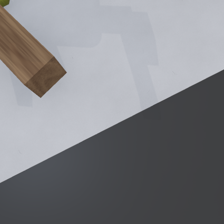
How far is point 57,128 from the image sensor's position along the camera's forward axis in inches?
9.67

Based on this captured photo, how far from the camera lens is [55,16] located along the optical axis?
0.28 m

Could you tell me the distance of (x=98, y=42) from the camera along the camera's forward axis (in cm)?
26.3

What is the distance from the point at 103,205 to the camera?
0.22 m

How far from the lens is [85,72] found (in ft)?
0.84

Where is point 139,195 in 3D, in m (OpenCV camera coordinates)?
(0.022, 0.066, 0.218)

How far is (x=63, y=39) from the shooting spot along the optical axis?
0.27 metres

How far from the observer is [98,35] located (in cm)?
26.5

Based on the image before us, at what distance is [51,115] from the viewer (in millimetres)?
250

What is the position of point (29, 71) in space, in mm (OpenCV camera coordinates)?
(-68, -34, 229)

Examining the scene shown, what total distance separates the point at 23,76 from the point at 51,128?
5.1cm

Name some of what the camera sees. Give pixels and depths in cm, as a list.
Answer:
- block (19, 51): 23.7 cm
